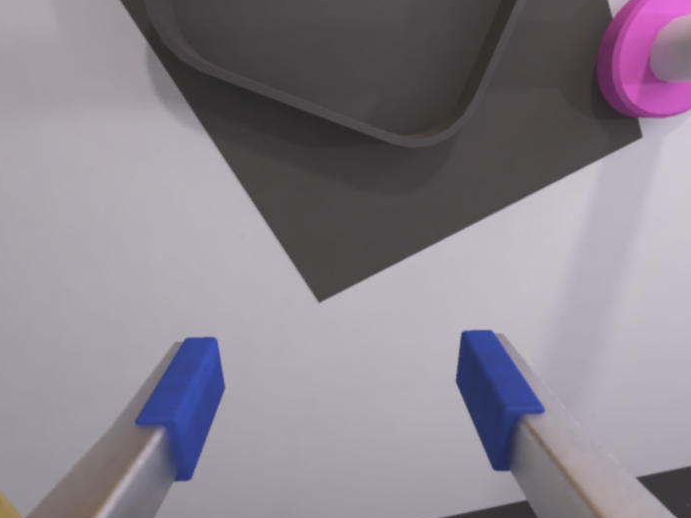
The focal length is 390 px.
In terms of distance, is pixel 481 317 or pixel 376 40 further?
pixel 481 317

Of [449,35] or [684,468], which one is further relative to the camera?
[684,468]

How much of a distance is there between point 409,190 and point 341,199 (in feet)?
0.18

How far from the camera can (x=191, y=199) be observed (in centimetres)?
32.0

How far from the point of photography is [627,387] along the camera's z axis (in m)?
0.41

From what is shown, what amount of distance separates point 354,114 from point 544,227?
7.41 inches

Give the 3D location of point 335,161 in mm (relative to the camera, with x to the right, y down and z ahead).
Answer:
(-8, -77, 312)

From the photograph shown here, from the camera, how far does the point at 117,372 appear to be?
1.244 ft

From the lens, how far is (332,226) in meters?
0.33

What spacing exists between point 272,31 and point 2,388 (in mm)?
416

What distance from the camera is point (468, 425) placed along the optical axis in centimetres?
41.7

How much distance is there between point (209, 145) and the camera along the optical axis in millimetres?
304

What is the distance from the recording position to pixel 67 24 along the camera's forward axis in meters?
0.27

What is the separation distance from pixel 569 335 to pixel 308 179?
0.945 ft

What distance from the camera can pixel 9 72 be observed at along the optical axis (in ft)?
0.92

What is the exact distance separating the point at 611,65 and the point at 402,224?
184mm

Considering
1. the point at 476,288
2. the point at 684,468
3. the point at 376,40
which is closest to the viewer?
the point at 376,40

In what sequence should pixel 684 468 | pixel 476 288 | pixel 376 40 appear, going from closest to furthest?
pixel 376 40, pixel 476 288, pixel 684 468

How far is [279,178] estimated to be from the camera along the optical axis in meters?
0.32

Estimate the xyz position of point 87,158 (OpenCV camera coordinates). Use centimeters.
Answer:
(-20.1, -7.8, 30.5)

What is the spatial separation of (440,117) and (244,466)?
0.40m

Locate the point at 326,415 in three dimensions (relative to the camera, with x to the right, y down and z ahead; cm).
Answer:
(-1.9, 16.2, 40.7)

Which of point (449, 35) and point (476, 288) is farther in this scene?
point (476, 288)
